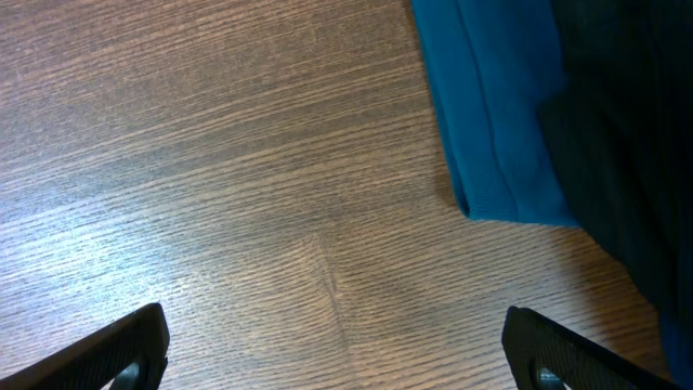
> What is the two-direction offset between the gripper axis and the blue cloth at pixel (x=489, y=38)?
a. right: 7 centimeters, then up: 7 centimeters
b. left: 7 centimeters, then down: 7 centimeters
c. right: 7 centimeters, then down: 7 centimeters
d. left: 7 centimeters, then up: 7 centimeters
a. right: 7 centimeters, then up: 7 centimeters
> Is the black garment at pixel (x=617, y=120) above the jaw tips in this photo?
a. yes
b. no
a. yes
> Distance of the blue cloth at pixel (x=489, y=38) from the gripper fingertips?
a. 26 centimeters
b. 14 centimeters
b. 14 centimeters
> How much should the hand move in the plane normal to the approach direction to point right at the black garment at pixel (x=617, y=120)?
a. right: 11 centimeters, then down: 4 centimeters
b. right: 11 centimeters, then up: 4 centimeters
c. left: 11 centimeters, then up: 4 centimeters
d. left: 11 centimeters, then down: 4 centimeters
b. right: 11 centimeters, then up: 4 centimeters
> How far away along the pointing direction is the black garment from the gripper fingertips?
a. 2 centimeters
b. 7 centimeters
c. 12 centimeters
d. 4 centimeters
b. 7 centimeters
